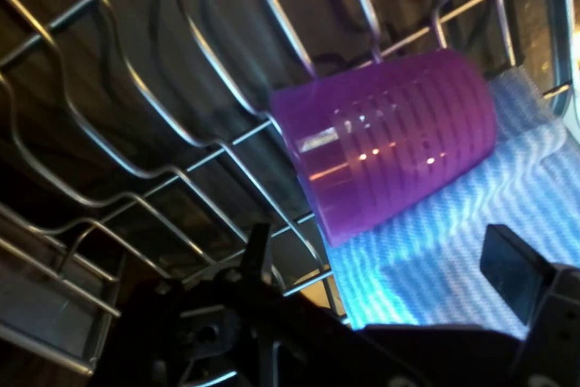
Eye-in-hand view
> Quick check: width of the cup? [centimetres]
Around 6.2 cm.
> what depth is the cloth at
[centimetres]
Around 18.3 cm.
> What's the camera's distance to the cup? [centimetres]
Around 15.6 cm.
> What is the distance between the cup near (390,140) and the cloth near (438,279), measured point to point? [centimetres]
Around 7.3 cm.
